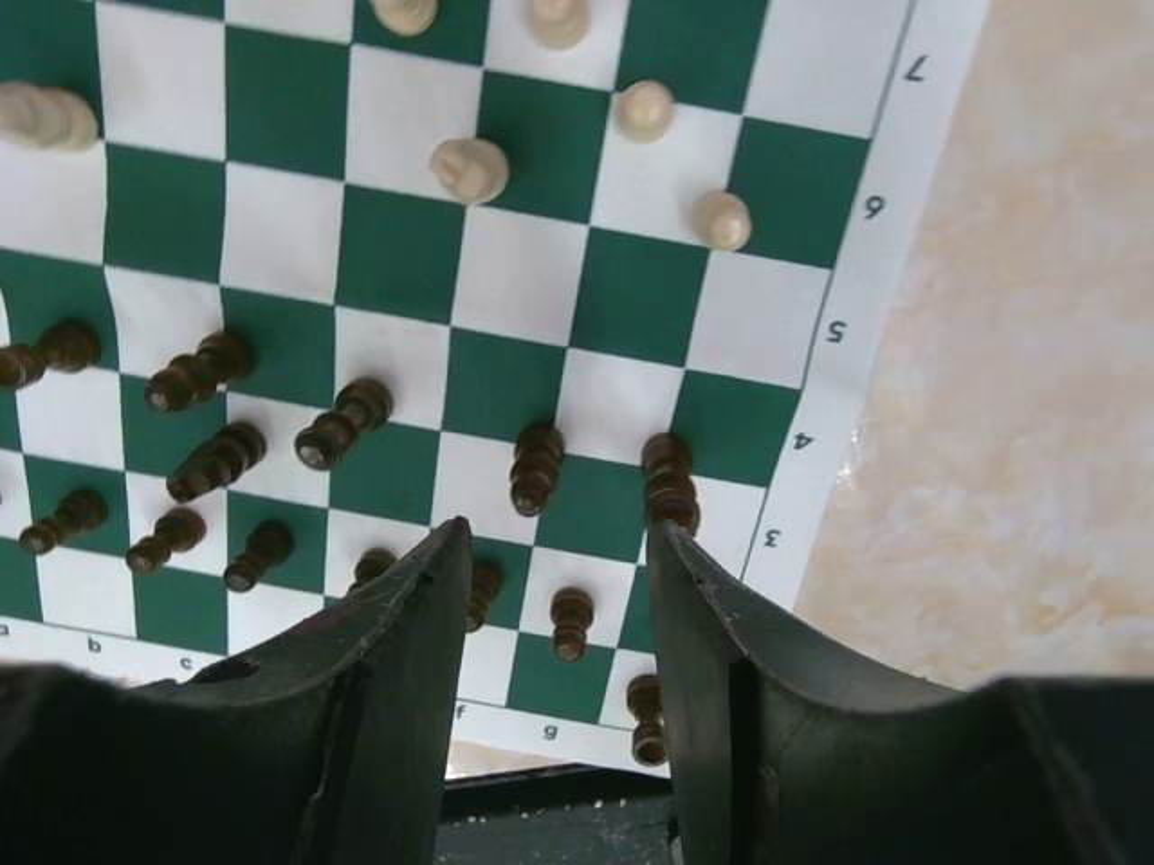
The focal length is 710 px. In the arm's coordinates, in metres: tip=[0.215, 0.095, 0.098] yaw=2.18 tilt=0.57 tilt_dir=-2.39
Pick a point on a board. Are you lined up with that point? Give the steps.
Board: at (258, 197)
Going straight down, the gripper lands at: (585, 418)
Gap right in the image ~ -0.100 m
Gap up in the image ~ 0.068 m
Image right, in the arm's axes = (cos(yaw), sin(yaw)) = (cos(2.18), sin(2.18)) = (-0.572, 0.820)
Image up, in the arm's axes = (-sin(yaw), cos(yaw)) = (-0.820, -0.572)
Move = gap right * image right + gap up * image up = -0.100 * (-0.572, 0.820) + 0.068 * (-0.820, -0.572) = (0.001, -0.121) m
Target = tip + move = (0.215, 0.095) + (0.001, -0.121) = (0.216, -0.026) m
Distance to move = sqrt(0.001**2 + (-0.121)**2) = 0.121 m
Lined up (within 0.02 m)? 0.121 >= 0.02, so no
